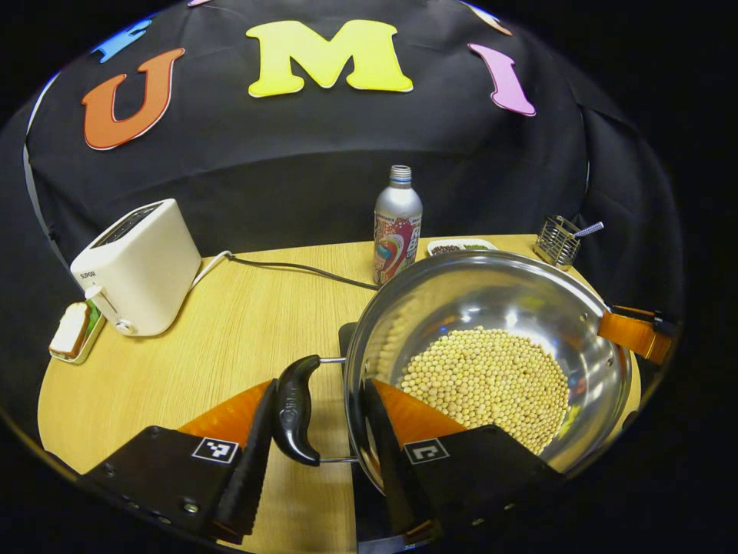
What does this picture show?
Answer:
A two-fingered gripper reaches towards the black handle of a metal pan holding pale round beans, on a wooden table with a toaster and a bottle in front of a black cloth.
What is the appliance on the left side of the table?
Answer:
It is a toaster.
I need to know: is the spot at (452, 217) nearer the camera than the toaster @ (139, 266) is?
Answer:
no
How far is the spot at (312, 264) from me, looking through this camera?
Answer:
39.2 centimeters
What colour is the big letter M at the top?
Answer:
The letter M is yellow.
